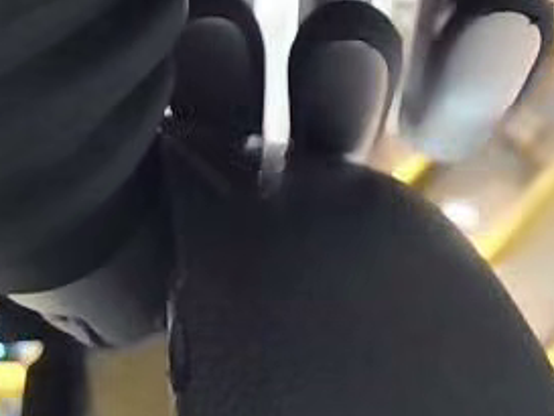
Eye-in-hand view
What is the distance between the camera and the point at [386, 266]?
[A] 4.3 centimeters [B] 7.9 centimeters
[B] 7.9 centimeters
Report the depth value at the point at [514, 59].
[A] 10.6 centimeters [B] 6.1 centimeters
[A] 10.6 centimeters
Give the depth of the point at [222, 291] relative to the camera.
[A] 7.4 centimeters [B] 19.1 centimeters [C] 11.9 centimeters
[A] 7.4 centimeters
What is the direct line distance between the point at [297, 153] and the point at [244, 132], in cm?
1.1 centimeters.
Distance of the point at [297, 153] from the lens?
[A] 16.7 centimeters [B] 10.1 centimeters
[B] 10.1 centimeters
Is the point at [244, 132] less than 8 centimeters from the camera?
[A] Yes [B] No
[B] No
